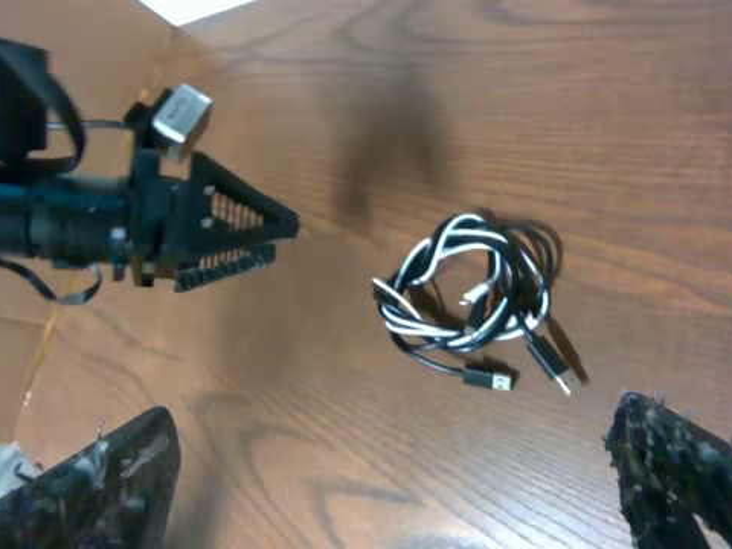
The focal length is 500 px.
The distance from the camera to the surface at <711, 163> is 299 mm.
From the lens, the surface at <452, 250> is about 386 mm away.
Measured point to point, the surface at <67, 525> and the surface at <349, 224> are 430 mm apart.
